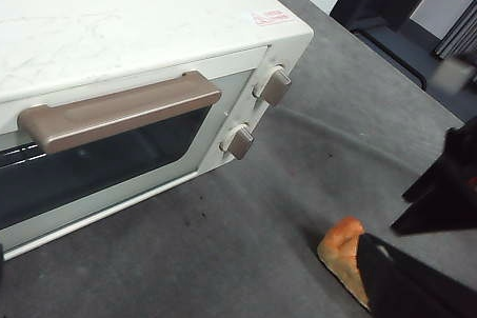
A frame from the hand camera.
approach-axis distance from fingertips to the beige handle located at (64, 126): 135 mm
tool-frame move to the golden-orange bread: 160 mm to the right; 216 mm down; 320 mm forward
required lateral move for the beige handle: Left
